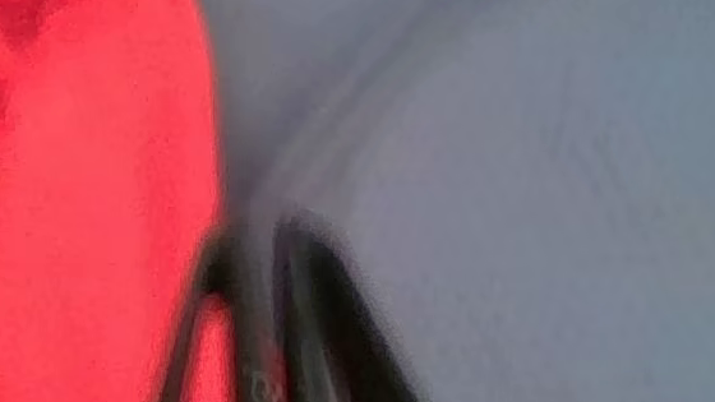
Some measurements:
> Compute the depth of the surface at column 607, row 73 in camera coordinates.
~0.292 meters.
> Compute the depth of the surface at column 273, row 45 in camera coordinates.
~0.278 meters.
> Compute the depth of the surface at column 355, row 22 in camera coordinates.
~0.283 meters.
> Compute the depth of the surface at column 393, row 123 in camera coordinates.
~0.278 meters.
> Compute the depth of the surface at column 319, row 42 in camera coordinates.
~0.280 meters.
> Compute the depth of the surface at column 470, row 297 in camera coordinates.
~0.272 meters.
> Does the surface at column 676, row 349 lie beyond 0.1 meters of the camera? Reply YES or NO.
YES.
